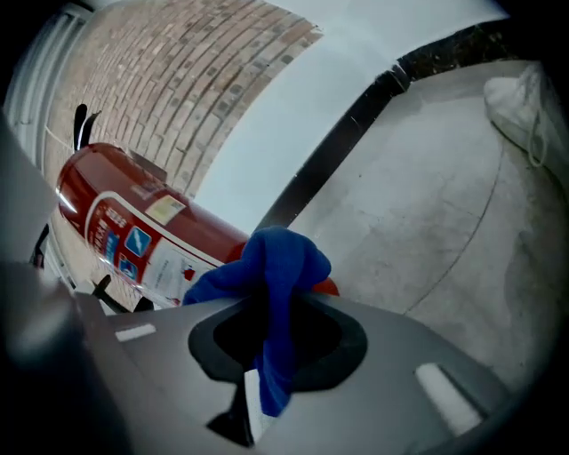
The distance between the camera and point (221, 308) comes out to 0.065 metres.
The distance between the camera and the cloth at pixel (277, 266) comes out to 0.096 metres.
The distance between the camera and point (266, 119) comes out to 0.329 metres.
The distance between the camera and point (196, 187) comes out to 0.424 metres.
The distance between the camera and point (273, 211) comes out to 0.427 metres.
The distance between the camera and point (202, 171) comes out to 0.404 metres.
